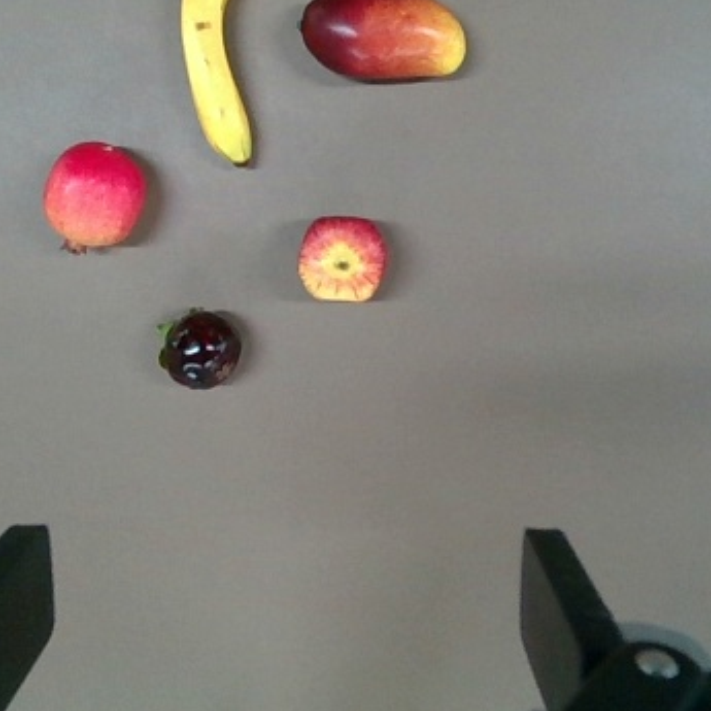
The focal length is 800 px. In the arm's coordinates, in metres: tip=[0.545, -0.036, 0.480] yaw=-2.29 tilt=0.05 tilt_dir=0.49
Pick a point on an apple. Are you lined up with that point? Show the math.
Apple: pixel (345, 254)
Where the gripper would land: (353, 302)
Error right in the image ≈ -0.003 m
Error up in the image ≈ 0.043 m
Image right, in the arm's axes = (cos(yaw), sin(yaw)) = (cos(-2.29), sin(-2.29)) = (-0.659, -0.752)
Image up, in the arm's axes = (-sin(yaw), cos(yaw)) = (0.752, -0.659)
Move = error right × image right + error up × image up = -0.003 × (-0.659, -0.752) + 0.043 × (0.752, -0.659) = (0.034, -0.026) m
New position = tip + move = (0.545, -0.036) + (0.034, -0.026) = (0.579, -0.062) m
Length of the move = √(0.034² + (-0.026)²) = 0.043 m
Lined up (within 0.02 m)? 0.043 ≥ 0.02, so no
